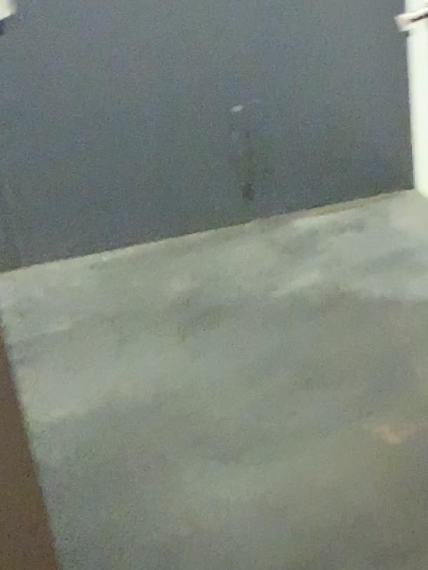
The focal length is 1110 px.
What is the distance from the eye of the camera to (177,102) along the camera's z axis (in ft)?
13.0

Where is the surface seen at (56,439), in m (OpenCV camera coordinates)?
(-0.41, 0.41, 2.93)

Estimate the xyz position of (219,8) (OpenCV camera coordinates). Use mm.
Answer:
(18, -960, 3861)

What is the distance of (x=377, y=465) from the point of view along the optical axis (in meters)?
2.64

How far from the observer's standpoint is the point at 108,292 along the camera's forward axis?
3728 millimetres

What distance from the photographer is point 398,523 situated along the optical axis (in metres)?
2.43

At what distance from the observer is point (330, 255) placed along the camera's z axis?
3.80 metres

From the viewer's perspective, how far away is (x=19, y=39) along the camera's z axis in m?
3.77

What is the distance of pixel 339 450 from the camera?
8.92 ft

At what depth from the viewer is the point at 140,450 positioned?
9.30ft

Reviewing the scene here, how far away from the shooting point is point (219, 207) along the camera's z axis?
13.6 feet

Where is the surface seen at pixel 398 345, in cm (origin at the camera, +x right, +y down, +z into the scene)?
(52, 17, 316)
